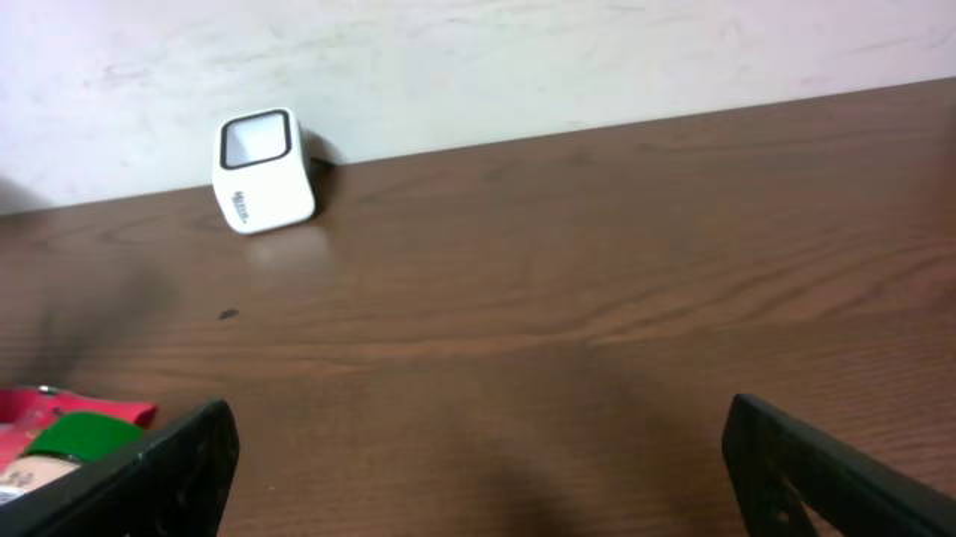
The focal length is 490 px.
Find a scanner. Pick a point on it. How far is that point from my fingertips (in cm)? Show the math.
Where the fingertips would meet: at (472, 444), depth ≈ 9.5 cm
Scanner: at (265, 170), depth ≈ 46.0 cm
Ahead = object depth - fingertip depth = 46.0 - 9.5 = 36.5 cm
Right of the fingertips ≈ -19.8 cm
Down from the fingertips ≈ -12.6 cm
Total distance = √(ahead² + right² + down²) = √(36.5² + (-19.8)² + (-12.6)²) = 43.4 cm
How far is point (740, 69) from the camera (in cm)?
53.6
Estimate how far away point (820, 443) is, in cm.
7.0
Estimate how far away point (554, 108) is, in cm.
56.1
